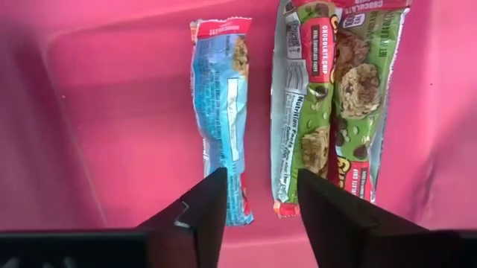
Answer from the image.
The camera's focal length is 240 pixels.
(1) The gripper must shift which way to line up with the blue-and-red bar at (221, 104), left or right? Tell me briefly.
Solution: Hmm, left.
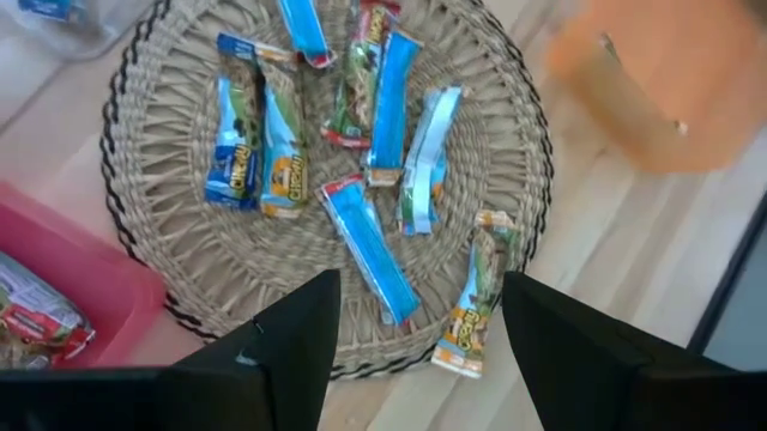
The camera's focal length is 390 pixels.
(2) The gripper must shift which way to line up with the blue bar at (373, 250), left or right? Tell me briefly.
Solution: Hmm, left.
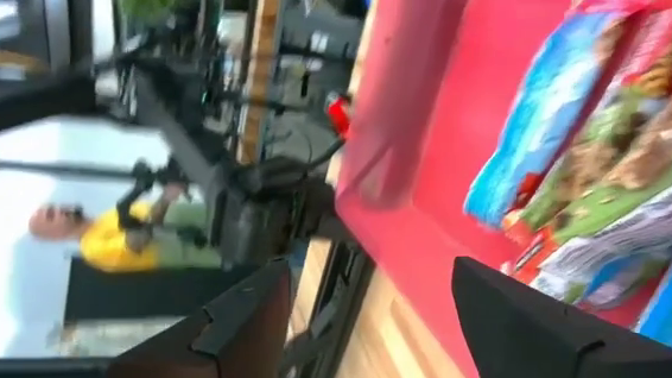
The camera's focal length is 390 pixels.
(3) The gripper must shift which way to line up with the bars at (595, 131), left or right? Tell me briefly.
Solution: Hmm, right.
